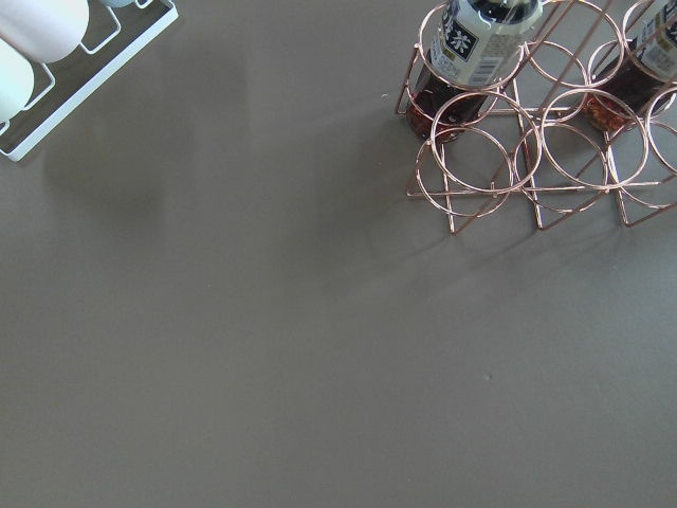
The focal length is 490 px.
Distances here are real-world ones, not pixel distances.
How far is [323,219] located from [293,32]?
0.21 meters

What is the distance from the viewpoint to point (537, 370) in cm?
45.0

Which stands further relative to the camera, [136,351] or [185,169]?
[185,169]

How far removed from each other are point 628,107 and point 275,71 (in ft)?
1.13

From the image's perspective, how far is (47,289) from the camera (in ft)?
1.47

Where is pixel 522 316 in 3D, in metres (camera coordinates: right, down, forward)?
(0.172, 0.056, 0.462)

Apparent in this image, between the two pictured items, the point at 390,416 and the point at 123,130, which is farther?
the point at 123,130

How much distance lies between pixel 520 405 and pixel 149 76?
485mm

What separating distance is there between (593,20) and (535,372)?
401 millimetres

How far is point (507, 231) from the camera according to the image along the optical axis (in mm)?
484

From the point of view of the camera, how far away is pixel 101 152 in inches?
19.06

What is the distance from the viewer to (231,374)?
43.7cm

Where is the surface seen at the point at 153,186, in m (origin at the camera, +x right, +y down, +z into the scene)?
(-0.180, -0.068, 0.478)

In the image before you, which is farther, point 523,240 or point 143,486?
point 523,240

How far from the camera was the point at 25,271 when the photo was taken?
45.1cm

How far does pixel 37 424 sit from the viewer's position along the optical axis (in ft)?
1.37

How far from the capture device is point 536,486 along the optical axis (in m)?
0.42

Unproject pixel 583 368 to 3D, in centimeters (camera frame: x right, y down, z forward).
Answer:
(22.5, 10.3, 45.2)

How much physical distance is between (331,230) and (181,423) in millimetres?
219

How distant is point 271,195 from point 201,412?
0.21m

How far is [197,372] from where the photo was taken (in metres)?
0.44
